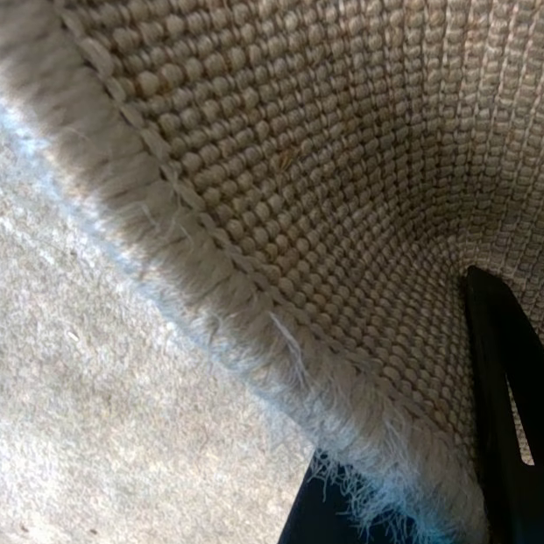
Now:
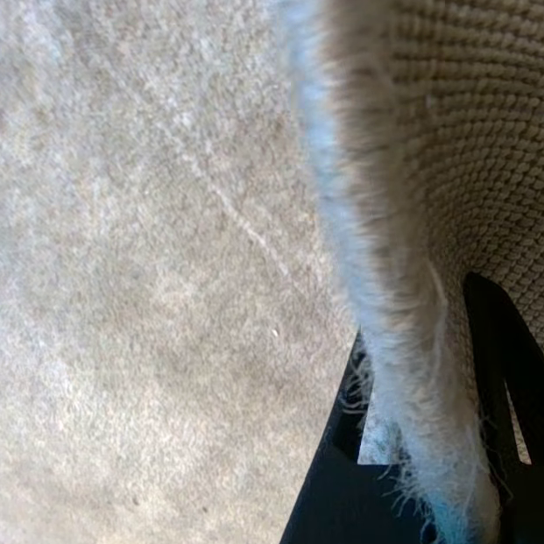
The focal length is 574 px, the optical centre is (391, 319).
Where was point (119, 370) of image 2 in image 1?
out of view
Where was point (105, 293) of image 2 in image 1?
out of view
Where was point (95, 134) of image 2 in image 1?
out of view
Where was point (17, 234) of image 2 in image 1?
out of view
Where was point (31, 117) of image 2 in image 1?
out of view
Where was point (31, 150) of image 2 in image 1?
out of view
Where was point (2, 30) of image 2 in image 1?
out of view
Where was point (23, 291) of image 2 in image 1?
out of view
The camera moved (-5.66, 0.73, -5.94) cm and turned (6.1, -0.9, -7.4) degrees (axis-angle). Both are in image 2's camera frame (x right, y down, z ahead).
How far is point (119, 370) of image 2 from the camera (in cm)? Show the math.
Match in image 1: out of view, so can't triangulate
Estimated depth ~ 32.1 cm
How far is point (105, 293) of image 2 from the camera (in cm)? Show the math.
Match in image 1: out of view, so can't triangulate
Estimated depth ~ 29.1 cm
